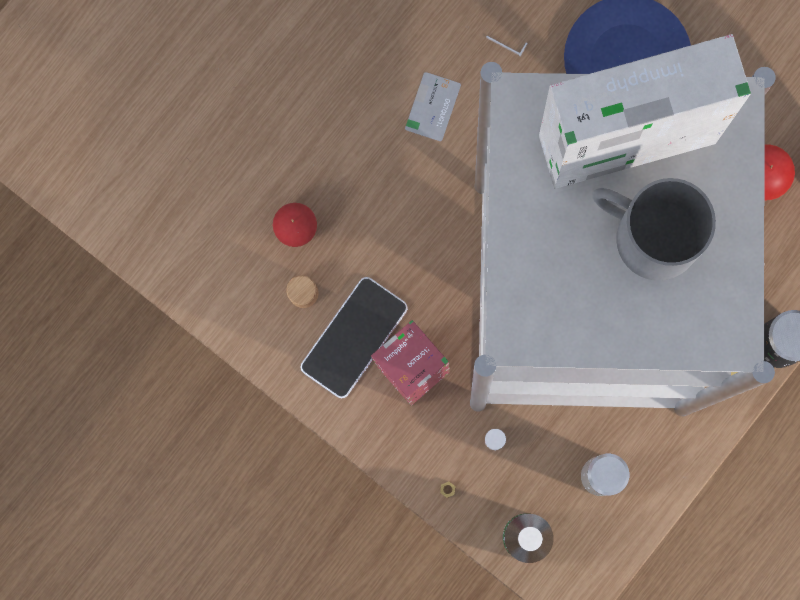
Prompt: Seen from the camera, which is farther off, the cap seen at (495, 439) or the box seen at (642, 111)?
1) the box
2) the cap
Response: 2) the cap

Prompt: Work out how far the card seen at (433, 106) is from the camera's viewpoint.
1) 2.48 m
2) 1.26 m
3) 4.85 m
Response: 1) 2.48 m

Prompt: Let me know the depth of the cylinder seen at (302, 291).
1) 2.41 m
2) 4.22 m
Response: 1) 2.41 m

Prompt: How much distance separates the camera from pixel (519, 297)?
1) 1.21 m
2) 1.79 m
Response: 2) 1.79 m

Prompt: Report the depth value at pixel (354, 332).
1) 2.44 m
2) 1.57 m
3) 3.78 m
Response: 1) 2.44 m

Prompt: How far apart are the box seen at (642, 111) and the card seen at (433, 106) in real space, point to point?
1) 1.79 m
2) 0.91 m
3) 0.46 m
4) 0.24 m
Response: 2) 0.91 m

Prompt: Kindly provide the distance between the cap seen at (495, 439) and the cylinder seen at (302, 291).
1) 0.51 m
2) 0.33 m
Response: 2) 0.33 m

